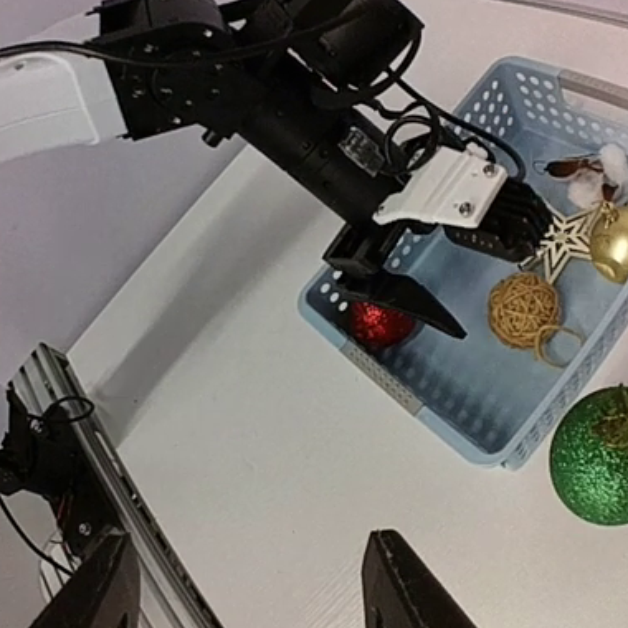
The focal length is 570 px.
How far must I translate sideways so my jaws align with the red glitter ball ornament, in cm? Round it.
10 cm to the right
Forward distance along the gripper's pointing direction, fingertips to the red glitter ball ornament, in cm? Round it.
30 cm
